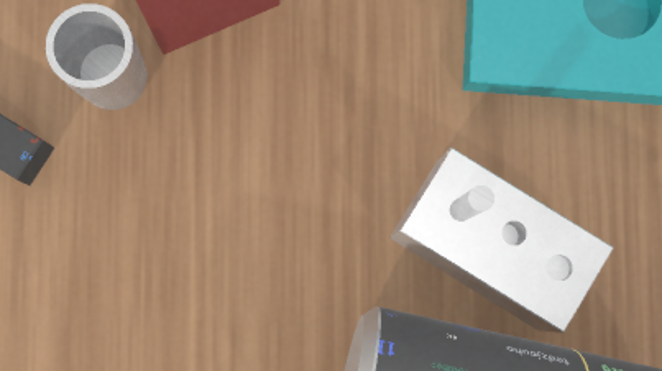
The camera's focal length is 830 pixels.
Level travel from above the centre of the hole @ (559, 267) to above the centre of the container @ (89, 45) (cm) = 18.5
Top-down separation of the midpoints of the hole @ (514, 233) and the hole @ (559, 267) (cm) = 2.0
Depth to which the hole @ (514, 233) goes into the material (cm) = 1.1
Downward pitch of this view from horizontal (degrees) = 81
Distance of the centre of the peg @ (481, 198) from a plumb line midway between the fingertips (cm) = 8.6
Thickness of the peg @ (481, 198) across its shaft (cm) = 0.8
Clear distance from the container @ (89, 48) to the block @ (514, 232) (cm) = 11.3
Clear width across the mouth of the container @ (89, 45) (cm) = 2.5
